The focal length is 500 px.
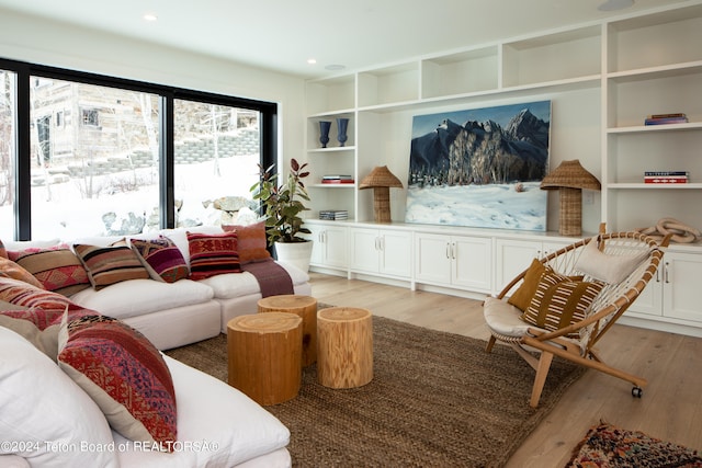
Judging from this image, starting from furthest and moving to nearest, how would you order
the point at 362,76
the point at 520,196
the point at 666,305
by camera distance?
the point at 362,76
the point at 520,196
the point at 666,305

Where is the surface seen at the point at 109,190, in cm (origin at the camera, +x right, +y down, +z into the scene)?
(-233, -42, 482)

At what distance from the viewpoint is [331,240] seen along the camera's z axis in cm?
620

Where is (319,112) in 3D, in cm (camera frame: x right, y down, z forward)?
(-42, -162, 666)

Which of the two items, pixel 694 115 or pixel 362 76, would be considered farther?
pixel 362 76

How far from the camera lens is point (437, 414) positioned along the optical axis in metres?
2.45

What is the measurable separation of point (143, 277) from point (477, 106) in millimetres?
3706

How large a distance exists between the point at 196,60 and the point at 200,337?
3.10 metres

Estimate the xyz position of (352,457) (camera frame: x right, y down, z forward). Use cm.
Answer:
(1, 93, 207)

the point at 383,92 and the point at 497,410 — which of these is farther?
the point at 383,92

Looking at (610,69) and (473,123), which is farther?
(473,123)

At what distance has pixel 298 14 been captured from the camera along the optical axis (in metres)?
4.02

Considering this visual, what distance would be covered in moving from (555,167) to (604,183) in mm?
716

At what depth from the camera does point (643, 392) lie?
274 centimetres

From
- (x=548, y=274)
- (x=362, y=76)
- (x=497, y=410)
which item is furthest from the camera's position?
(x=362, y=76)

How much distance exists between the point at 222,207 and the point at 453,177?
2678 millimetres

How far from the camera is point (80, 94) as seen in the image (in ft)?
15.0

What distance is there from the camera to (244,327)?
8.57ft

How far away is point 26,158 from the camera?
13.7 feet

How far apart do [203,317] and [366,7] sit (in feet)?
8.70

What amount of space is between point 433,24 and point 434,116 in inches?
56.9

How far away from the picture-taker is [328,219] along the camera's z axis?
21.0 feet

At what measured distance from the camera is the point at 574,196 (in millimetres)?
4410
